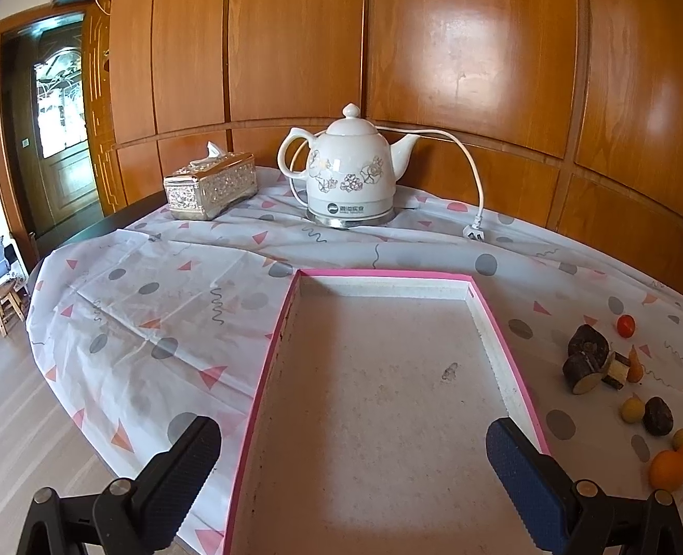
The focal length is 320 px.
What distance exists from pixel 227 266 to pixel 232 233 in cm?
11.1

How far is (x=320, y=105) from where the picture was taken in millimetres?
605

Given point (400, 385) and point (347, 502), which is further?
point (400, 385)

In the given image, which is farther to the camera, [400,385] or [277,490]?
[400,385]

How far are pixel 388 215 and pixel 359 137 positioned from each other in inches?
5.63

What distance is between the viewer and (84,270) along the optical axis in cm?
43.0

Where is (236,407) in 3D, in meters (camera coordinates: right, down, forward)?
(-0.081, 0.096, 0.219)

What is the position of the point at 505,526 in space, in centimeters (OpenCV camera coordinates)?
(10.1, 14.8, 13.1)

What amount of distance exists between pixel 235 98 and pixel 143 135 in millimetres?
518

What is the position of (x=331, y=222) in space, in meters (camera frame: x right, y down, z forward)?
(-0.017, -0.090, 0.515)

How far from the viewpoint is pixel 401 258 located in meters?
0.40

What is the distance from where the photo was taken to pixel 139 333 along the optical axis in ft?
0.95

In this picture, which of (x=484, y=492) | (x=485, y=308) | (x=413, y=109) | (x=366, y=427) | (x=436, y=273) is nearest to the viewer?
(x=484, y=492)

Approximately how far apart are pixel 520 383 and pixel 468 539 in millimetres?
120

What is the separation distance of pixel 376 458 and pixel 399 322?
143 millimetres

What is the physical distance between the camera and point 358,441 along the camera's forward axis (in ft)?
0.64

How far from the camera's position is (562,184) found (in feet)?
1.46

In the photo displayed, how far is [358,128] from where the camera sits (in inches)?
18.31

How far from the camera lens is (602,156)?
0.38 meters

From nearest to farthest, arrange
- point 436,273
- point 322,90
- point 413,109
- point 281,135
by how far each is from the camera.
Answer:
point 436,273 < point 413,109 < point 322,90 < point 281,135

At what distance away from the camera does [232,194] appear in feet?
1.99

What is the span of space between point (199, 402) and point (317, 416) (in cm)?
9.7

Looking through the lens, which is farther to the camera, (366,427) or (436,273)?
(436,273)
